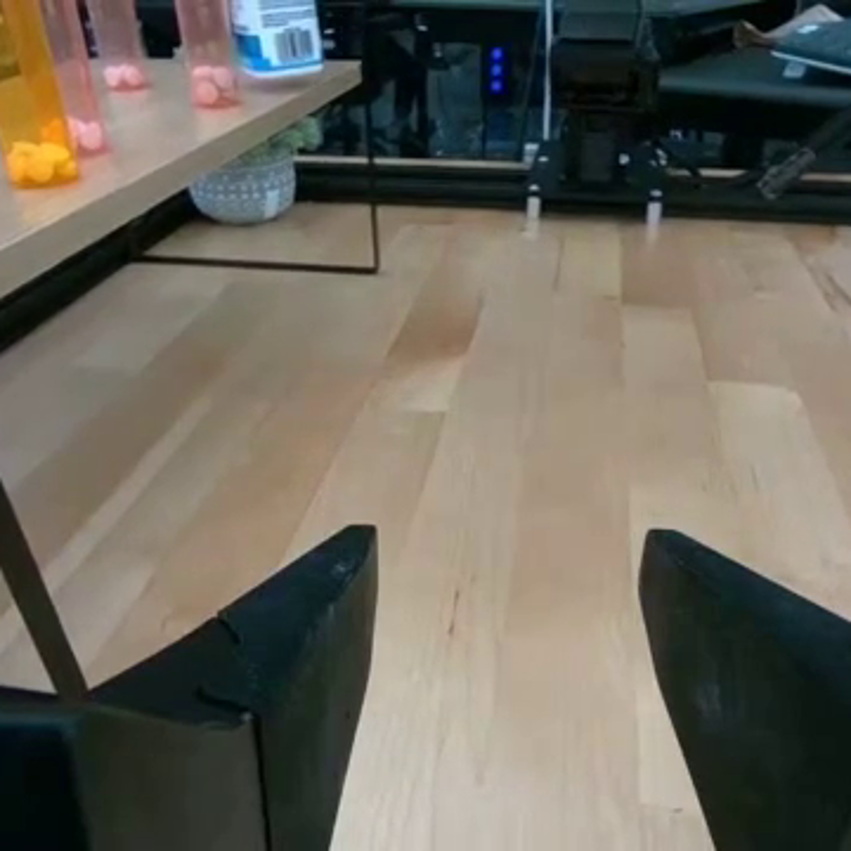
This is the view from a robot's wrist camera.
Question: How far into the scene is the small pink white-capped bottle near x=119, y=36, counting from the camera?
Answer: 424 millimetres

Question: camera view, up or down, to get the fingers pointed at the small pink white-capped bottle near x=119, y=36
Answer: up

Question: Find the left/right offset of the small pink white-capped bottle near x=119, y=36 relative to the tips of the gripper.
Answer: 193 millimetres left

